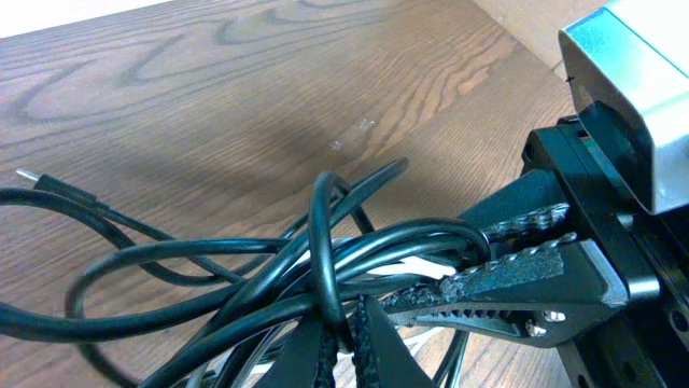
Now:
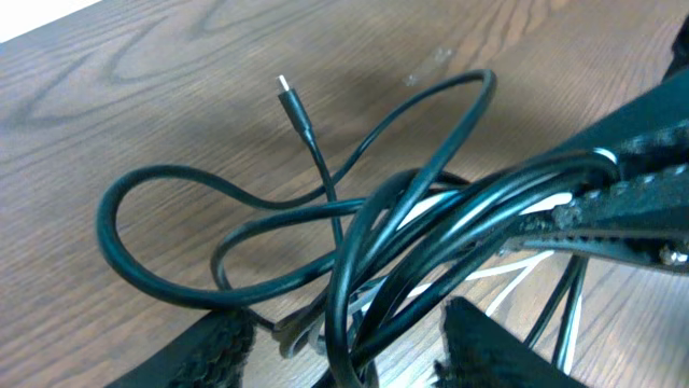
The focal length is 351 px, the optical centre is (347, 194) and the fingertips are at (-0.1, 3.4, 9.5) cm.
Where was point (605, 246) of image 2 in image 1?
[485, 320]
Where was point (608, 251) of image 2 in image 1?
[488, 325]
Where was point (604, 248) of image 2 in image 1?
[484, 322]
